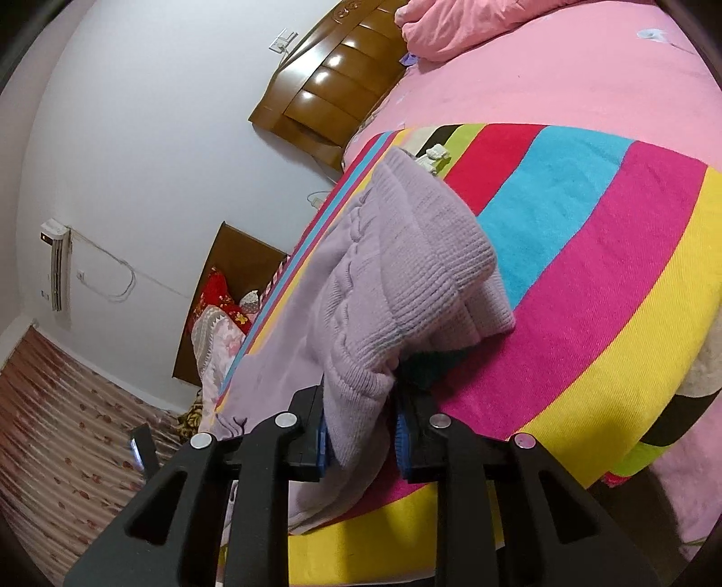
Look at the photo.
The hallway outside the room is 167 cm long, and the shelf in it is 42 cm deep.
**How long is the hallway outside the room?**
The hallway is 167 cm long.

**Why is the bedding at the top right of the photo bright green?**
It isn't green; the bedding at the top right is pink.

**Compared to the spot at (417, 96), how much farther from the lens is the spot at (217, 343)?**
Roughly 64.0 cm farther from the camera.

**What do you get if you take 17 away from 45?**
Taking 17 away from 45 leaves 28.

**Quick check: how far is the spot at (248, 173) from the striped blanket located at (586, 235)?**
I'd say 173.6 cm.

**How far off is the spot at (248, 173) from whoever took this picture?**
About 146.0 cm.

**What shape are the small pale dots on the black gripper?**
The small pale dots are round.

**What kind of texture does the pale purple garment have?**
A ribbed, knitted texture

